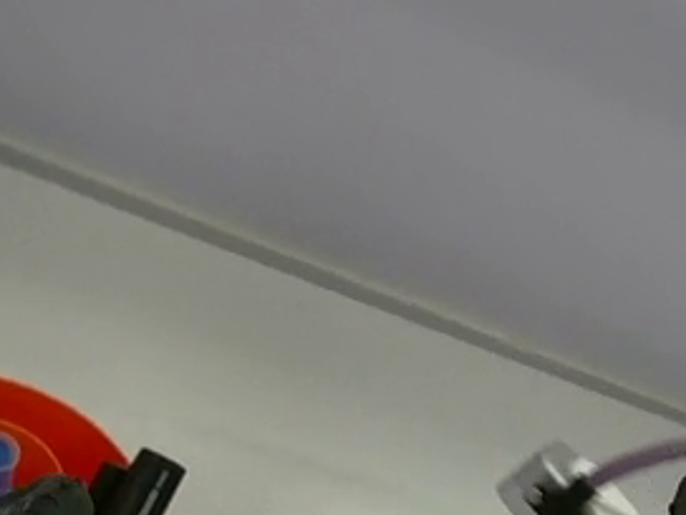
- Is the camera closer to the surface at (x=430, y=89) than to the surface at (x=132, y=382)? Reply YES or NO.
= NO
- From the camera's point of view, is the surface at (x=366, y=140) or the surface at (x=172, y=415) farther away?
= surface at (x=366, y=140)
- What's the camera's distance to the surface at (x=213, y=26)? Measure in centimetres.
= 68.6
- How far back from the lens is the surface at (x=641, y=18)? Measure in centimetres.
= 66.4
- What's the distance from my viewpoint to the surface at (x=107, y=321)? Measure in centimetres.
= 63.0
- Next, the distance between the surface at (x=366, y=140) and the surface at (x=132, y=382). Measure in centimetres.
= 25.2
